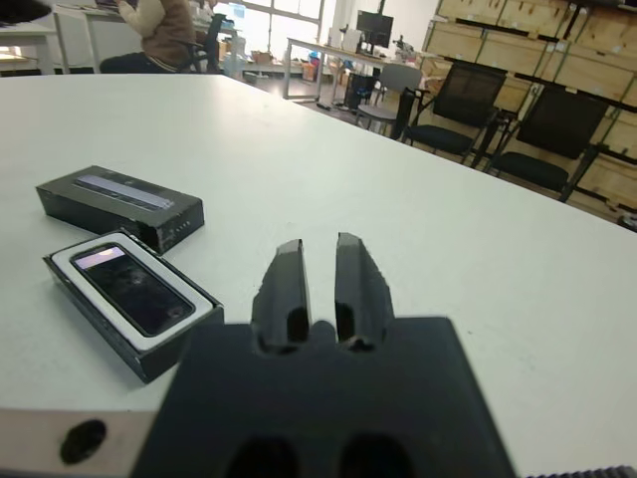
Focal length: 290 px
Q: For point (525, 23) and point (362, 99), whose distance to the camera is larger? Tell me briefly.
A: Farther: point (362, 99)
Q: Compared with point (99, 389), is point (529, 293) farther from the camera? Write 1 for yes and 0 for no.
A: 1
Q: What is the direct line distance between point (362, 99) and point (529, 293)? Tell me briefly.
A: About 3116 millimeters, straight-line.
Q: How much more distant from the viewpoint is point (368, 156) than point (513, 433)? Tell me briefly.
A: Around 322 millimeters, I think.
Q: For this image, is point (521, 388) less than 300 millimeters away from the camera? Write 1 for yes and 0 for no.
A: 1
Q: Report the point-to-point distance between point (513, 433) and point (368, 156). Tell me briefly.
A: Roughly 413 millimeters in a straight line.
